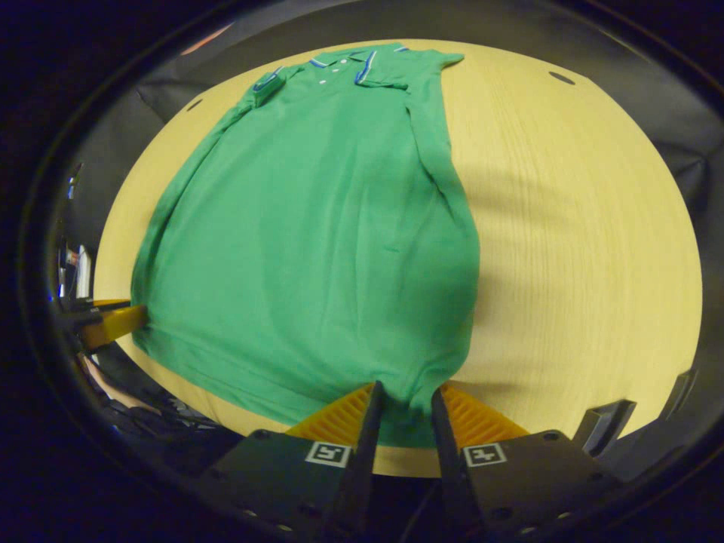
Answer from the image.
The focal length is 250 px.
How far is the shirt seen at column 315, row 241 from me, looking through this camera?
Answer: Depth: 0.154 metres.
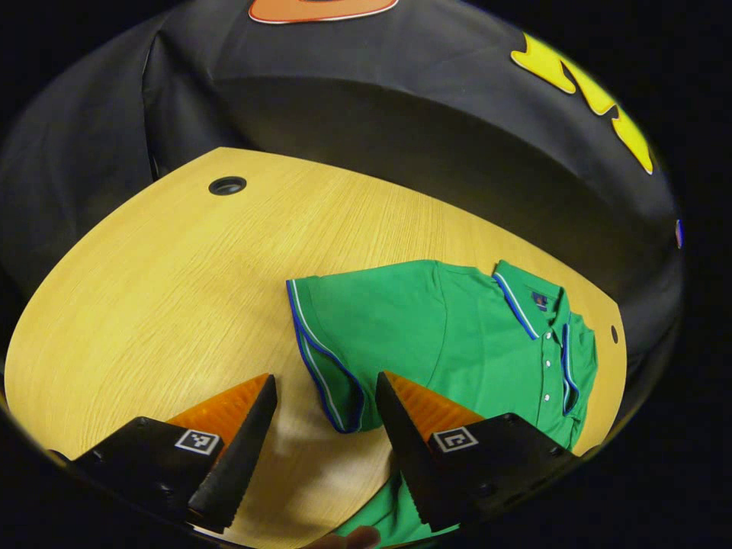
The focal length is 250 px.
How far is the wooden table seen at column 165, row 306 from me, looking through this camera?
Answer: Depth: 0.146 metres.
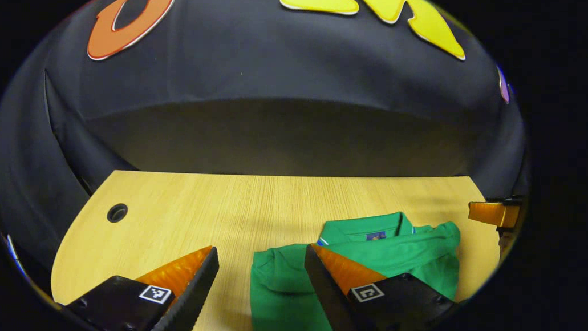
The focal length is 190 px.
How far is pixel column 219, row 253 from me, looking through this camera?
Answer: Depth: 0.257 metres.
